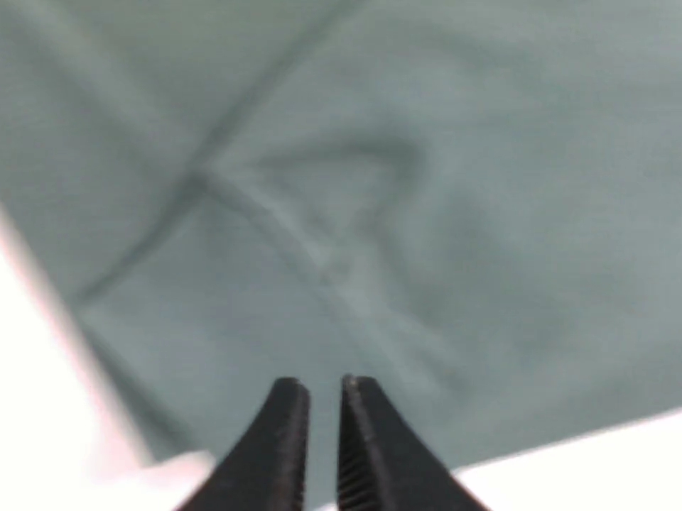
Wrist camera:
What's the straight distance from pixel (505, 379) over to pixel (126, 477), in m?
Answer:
0.110 m
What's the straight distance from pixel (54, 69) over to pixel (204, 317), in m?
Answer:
0.073 m
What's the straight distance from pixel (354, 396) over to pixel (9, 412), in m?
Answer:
0.122 m
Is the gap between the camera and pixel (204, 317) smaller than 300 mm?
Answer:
yep
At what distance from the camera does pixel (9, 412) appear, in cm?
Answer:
17.7 cm
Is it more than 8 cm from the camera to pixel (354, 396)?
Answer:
yep
